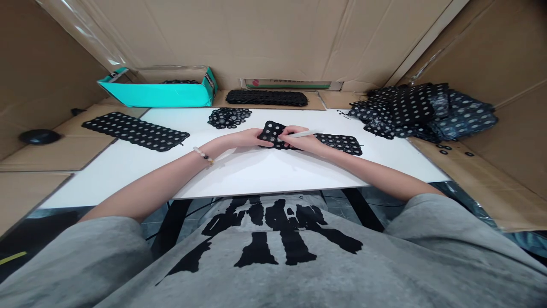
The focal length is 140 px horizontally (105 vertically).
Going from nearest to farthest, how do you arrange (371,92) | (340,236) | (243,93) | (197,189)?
1. (340,236)
2. (197,189)
3. (243,93)
4. (371,92)

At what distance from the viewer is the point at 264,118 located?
0.491m

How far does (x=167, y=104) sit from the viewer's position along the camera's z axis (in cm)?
48.0

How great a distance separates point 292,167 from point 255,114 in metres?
0.308

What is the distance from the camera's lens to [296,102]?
530 mm

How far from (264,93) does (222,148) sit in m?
0.402

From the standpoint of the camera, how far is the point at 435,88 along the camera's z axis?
416mm

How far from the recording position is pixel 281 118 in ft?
1.633

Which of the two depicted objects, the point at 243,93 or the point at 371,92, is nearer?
the point at 243,93

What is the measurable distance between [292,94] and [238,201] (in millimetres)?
551

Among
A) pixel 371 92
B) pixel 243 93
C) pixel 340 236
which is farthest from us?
pixel 371 92

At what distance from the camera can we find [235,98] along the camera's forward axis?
1.699 ft

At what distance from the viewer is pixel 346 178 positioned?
329mm

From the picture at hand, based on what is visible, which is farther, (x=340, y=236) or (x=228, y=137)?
(x=228, y=137)

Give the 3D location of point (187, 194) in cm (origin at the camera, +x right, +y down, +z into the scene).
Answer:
(-18.6, 11.5, 28.1)

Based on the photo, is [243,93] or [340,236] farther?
[243,93]

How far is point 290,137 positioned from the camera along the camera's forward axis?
342 mm

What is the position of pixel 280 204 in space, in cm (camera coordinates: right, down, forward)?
(0.5, 15.5, 30.5)

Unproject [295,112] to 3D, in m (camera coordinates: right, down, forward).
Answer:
(0.066, -0.202, 0.530)

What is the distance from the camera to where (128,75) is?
487mm

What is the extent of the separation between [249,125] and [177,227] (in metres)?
0.415

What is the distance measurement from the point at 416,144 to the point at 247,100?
0.596 meters

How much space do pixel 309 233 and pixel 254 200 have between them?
179 mm
